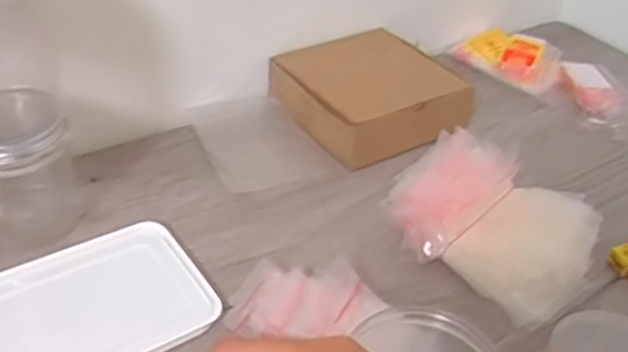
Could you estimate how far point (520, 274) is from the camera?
577 millimetres

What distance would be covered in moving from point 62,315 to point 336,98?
1.096 ft

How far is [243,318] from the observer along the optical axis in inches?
21.25

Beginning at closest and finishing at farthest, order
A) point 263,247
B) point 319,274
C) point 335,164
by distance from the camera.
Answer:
1. point 319,274
2. point 263,247
3. point 335,164

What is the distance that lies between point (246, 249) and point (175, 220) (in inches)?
2.74

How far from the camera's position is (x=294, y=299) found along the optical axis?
1.789 ft

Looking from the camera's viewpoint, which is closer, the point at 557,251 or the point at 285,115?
the point at 557,251

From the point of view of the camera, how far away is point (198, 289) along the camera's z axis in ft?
1.889

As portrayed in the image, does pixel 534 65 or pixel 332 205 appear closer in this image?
pixel 332 205

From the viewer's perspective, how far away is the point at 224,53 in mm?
767

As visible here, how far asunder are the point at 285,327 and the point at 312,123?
0.272 m

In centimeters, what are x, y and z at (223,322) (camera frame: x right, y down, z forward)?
(-6.7, 10.8, 54.3)

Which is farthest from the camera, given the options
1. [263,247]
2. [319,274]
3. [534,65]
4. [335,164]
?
[534,65]

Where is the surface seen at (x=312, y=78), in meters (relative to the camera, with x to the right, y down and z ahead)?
(-0.001, -0.105, 0.758)

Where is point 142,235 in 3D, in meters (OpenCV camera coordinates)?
(-0.143, 0.049, 0.614)

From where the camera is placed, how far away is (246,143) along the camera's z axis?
0.733 metres

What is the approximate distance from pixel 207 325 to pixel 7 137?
230 mm

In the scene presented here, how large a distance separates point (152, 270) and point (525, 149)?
0.435 m

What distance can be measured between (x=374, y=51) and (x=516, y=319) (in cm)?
36.9

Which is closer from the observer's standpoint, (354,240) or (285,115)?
(354,240)

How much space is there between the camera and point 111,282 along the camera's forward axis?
0.584 meters

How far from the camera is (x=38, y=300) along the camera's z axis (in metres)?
0.564

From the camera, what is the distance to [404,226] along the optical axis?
623mm
